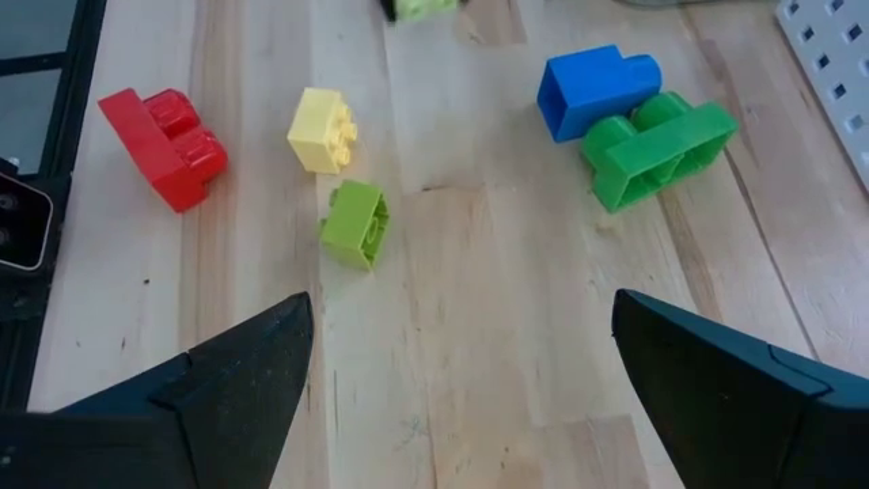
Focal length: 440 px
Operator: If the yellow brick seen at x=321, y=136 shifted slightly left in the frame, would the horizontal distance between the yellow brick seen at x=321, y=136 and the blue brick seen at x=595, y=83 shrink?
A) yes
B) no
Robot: B
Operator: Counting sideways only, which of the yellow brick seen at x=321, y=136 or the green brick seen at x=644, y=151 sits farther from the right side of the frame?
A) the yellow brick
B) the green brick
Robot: A
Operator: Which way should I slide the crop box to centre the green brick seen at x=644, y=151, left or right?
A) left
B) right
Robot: B
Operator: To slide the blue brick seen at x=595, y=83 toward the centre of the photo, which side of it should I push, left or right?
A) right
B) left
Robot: A
